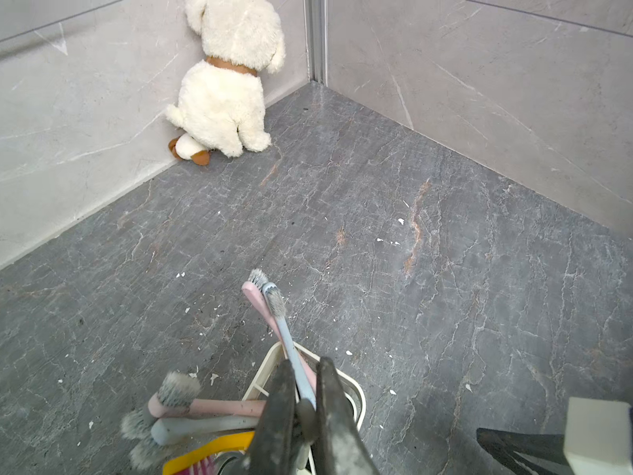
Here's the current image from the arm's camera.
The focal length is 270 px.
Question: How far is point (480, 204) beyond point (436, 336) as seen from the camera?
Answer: Looks like 9.6 centimetres.

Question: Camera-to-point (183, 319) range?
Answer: It's 34.0 centimetres away.

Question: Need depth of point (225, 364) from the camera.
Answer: Roughly 31.0 centimetres.

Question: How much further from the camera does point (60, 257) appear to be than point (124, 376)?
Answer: Just about 9.0 centimetres.

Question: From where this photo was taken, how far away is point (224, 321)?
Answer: 33.7 centimetres or so.

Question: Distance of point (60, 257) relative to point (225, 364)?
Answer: Approximately 32.1 centimetres.

